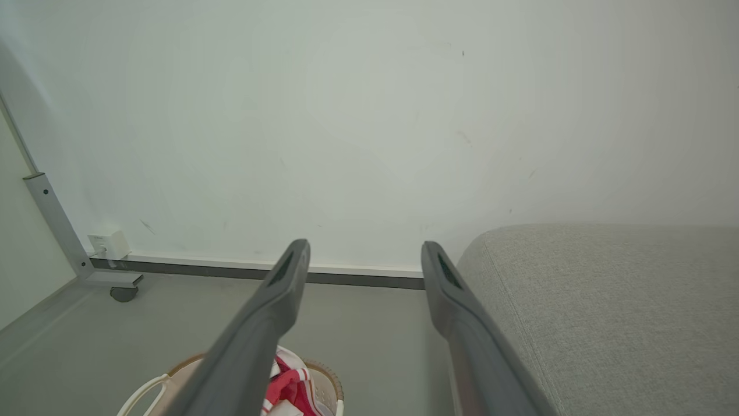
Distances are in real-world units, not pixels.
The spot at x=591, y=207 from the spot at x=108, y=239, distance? about 133.5 cm
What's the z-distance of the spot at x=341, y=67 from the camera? about 60.9 cm
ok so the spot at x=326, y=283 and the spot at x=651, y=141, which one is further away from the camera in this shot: the spot at x=326, y=283
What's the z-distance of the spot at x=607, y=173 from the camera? about 62.2 cm
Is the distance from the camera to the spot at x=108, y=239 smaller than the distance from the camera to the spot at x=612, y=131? no
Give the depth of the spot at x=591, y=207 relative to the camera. about 65.8 cm
